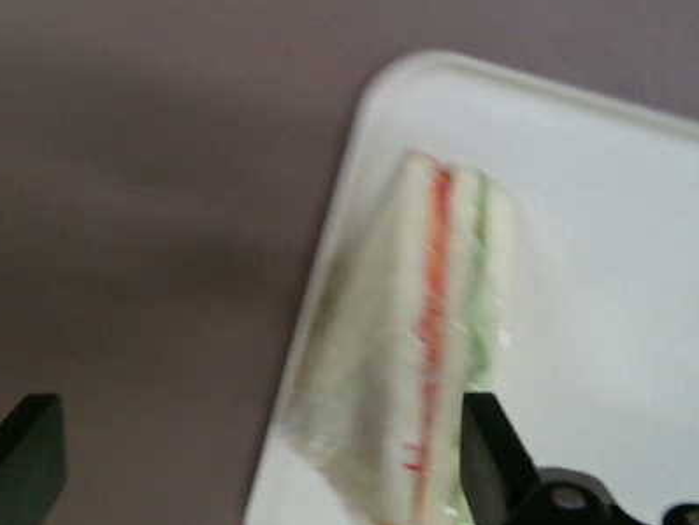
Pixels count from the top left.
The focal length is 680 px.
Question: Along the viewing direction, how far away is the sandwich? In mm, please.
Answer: Approximately 301 millimeters.

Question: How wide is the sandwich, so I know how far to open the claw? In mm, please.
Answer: Approximately 83 millimeters.

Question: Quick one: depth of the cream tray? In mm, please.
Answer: Approximately 305 millimeters.

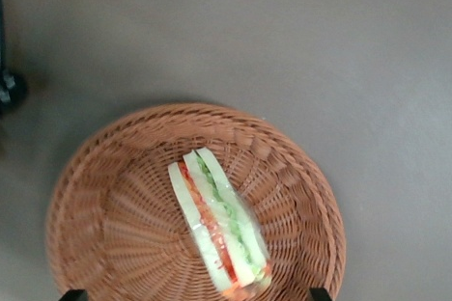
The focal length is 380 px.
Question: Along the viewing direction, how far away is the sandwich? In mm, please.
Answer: Approximately 321 millimeters.

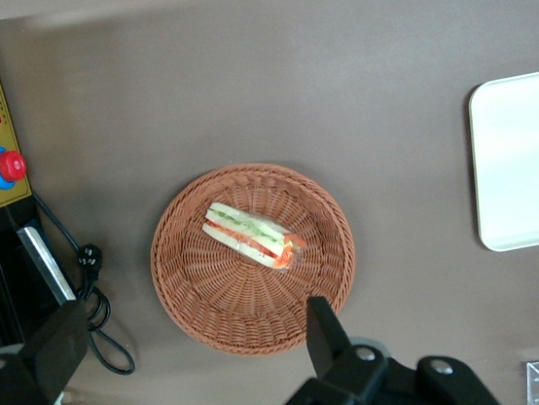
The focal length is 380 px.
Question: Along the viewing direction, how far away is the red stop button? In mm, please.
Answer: Approximately 502 millimeters.

